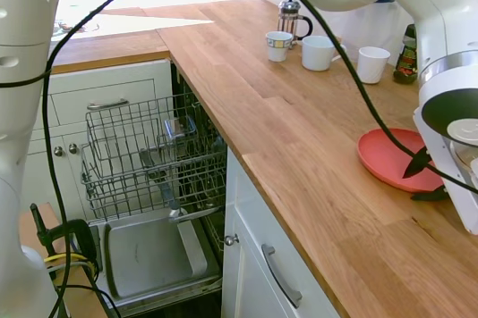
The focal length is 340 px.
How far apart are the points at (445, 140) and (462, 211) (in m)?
0.10
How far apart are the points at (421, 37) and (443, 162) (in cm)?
20.6
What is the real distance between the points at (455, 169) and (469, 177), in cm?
2.2
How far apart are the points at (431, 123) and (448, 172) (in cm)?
17.5
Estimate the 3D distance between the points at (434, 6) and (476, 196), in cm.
26.2
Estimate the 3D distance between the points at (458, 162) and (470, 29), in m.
0.21
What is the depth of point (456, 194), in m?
0.49
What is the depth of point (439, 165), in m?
0.52
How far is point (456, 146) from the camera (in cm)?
44.9
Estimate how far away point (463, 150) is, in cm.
44.0
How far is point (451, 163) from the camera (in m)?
0.49
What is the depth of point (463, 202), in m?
0.48
